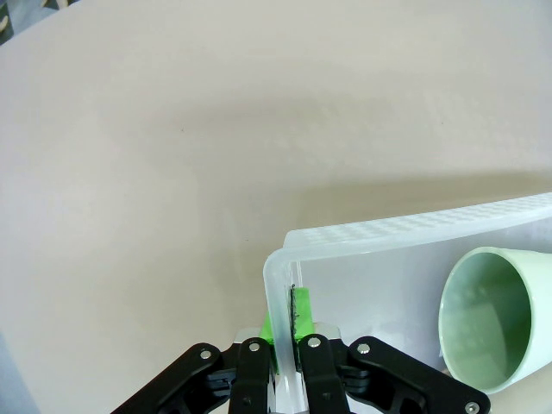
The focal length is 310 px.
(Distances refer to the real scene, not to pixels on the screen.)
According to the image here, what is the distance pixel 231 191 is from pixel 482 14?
0.237 m

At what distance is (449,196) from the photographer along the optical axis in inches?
7.66

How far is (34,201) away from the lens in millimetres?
230

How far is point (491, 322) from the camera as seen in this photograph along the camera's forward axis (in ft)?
0.583

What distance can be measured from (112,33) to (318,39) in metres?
0.161

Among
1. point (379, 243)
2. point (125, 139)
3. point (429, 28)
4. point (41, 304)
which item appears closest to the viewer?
point (379, 243)

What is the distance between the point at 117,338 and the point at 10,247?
6.20 inches

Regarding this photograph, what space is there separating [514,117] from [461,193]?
0.077 m

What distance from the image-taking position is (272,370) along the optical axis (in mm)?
97

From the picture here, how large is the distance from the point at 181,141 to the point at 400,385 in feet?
0.633

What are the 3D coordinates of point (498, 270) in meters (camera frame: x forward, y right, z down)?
(0.179, 0.159, 0.042)

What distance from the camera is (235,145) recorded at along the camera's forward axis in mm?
204

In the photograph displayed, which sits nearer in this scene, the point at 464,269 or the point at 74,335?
the point at 464,269

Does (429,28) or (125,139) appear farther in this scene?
(125,139)

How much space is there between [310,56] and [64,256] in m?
0.262

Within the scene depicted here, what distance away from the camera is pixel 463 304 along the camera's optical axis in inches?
7.32

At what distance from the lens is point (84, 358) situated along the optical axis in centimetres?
25.7

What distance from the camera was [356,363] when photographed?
0.090m

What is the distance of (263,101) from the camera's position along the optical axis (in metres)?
0.196

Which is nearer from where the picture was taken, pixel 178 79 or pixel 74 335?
pixel 178 79

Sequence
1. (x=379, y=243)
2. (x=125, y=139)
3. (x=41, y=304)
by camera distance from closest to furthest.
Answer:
(x=379, y=243), (x=125, y=139), (x=41, y=304)

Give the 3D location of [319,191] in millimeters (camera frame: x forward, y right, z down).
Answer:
(203, 29, -13)

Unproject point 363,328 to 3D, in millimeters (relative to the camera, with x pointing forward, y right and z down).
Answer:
(203, 62, 82)
